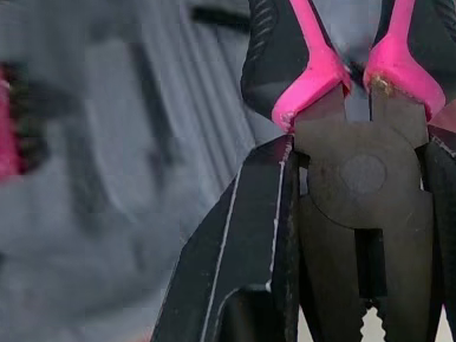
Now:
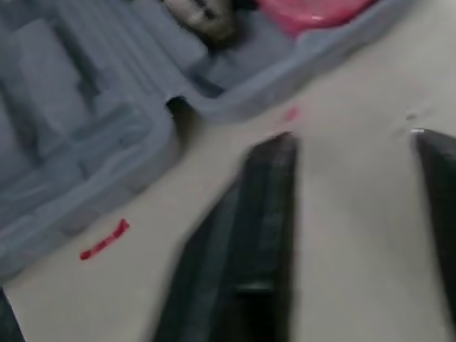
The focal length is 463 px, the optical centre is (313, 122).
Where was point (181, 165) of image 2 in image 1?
hidden
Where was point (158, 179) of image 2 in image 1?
hidden
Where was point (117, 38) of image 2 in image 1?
[203, 100]
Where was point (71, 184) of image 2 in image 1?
[123, 274]
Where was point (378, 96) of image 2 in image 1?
out of view
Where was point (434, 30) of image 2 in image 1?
out of view
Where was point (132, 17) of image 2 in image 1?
[226, 75]
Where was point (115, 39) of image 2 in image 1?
[200, 101]
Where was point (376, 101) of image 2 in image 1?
out of view
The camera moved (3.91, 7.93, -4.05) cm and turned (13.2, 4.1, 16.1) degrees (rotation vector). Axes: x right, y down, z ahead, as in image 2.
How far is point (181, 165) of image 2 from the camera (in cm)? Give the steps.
In image 1: hidden, so can't triangulate
Depth by eye ~ 18.2 cm
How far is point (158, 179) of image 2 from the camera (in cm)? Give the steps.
In image 1: hidden, so can't triangulate
Depth by eye ~ 18.0 cm
